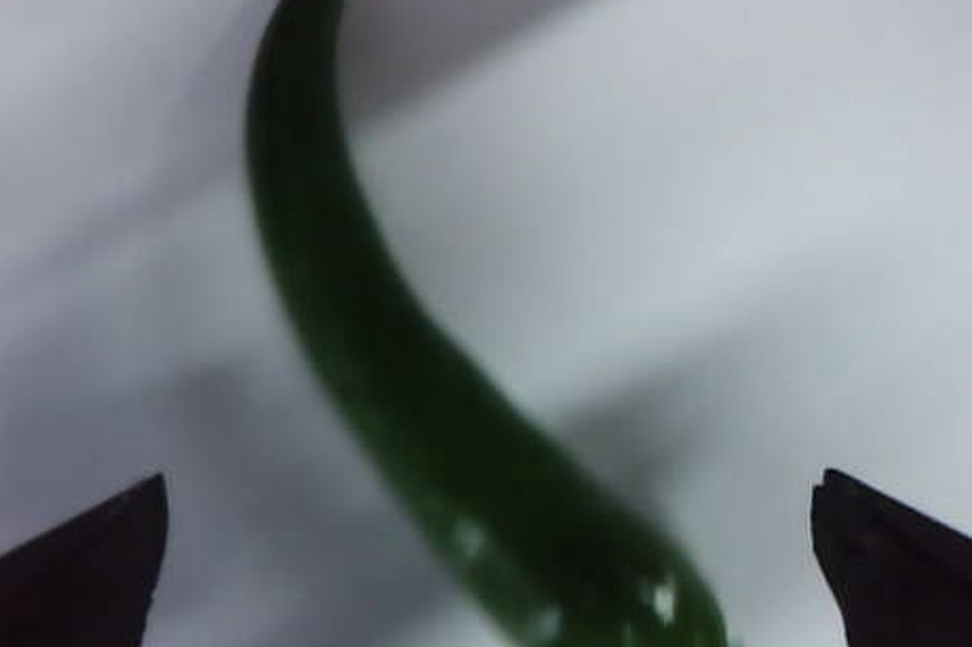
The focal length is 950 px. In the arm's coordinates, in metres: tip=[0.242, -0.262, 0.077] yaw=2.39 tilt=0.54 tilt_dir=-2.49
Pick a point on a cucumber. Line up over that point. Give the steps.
Cucumber: pixel (460, 418)
Going straight down, the gripper lands at: (478, 502)
Offset right in the image ≈ -0.003 m
Offset up in the image ≈ 0.014 m
Image right, in the arm's axes = (cos(yaw), sin(yaw)) = (cos(2.39), sin(2.39)) = (-0.731, 0.683)
Image up, in the arm's axes = (-sin(yaw), cos(yaw)) = (-0.683, -0.731)
Move = offset right * image right + offset up * image up = -0.003 * (-0.731, 0.683) + 0.014 * (-0.683, -0.731) = (-0.007, -0.012) m
Target = tip + move = (0.242, -0.262) + (-0.007, -0.012) = (0.235, -0.274) m
Length of the move = sqrt((-0.007)^2 + (-0.012)^2) = 0.014 m
Lined up to begin with (within 0.02 m)? 0.014 < 0.02, so yes
